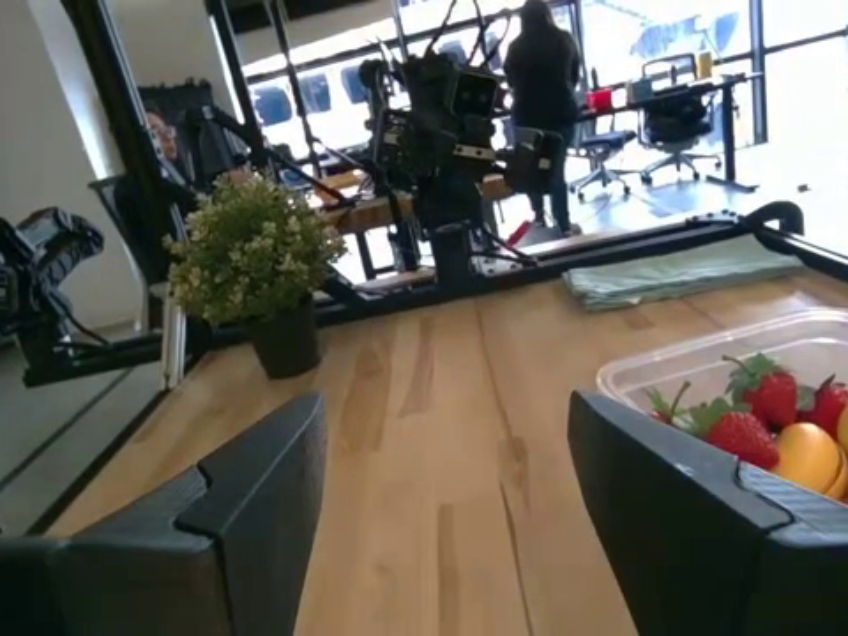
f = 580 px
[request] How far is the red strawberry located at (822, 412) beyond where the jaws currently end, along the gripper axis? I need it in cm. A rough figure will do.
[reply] 20 cm.
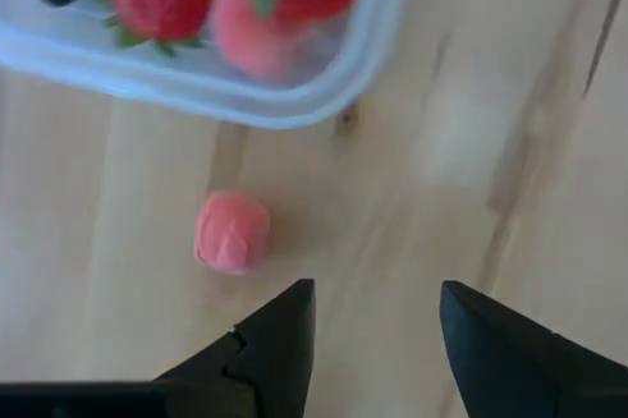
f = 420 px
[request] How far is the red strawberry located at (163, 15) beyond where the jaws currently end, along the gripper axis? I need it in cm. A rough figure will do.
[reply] 5 cm.
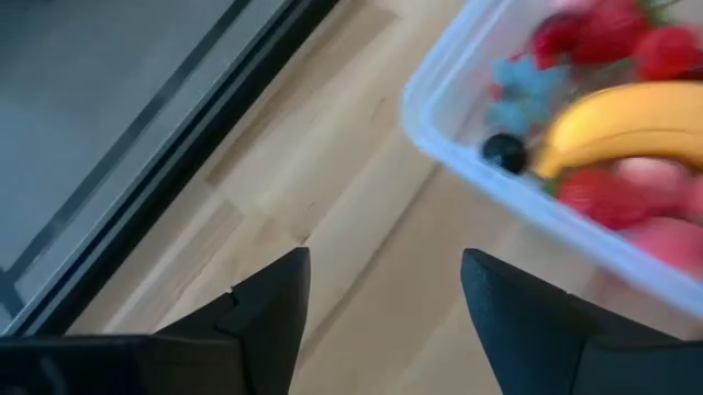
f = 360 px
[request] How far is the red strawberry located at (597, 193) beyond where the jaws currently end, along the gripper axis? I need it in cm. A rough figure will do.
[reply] 5 cm.
